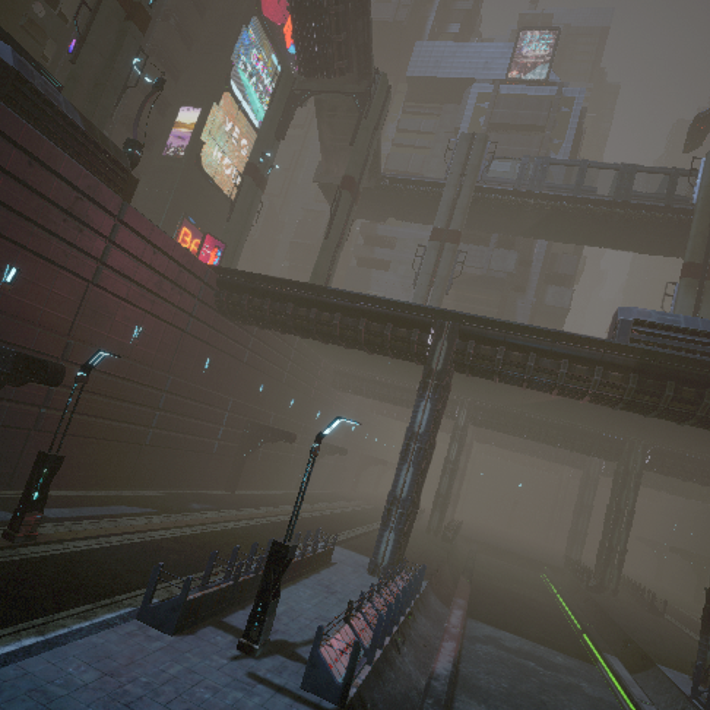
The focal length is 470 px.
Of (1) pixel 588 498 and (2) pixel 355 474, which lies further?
(2) pixel 355 474

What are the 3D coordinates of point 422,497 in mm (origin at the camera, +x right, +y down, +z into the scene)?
(11282, 23758, 75846)

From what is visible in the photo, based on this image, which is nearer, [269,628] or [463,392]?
[269,628]

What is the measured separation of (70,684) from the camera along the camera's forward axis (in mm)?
7471

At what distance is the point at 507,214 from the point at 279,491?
2900 cm

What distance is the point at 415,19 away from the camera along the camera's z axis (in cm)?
7377

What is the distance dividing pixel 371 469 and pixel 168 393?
4618 cm

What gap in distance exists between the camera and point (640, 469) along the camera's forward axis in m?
35.4

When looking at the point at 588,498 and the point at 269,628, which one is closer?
the point at 269,628

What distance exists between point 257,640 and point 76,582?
488 centimetres

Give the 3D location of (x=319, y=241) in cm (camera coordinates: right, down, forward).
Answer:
(-478, -1507, 6432)

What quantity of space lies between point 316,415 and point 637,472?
27.0 metres

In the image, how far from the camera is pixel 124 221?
19.6 metres

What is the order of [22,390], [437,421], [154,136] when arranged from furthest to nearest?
[154,136] > [437,421] > [22,390]

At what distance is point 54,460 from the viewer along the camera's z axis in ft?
42.9

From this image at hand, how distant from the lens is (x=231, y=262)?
111 ft

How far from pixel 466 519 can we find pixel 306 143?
6207 cm

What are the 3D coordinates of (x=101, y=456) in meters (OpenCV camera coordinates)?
(-11.39, 4.63, 21.00)

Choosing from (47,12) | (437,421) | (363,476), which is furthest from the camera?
(363,476)

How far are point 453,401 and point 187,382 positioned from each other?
907 inches

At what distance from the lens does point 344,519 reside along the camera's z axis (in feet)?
110

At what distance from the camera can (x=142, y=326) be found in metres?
21.8

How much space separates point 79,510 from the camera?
56.2ft
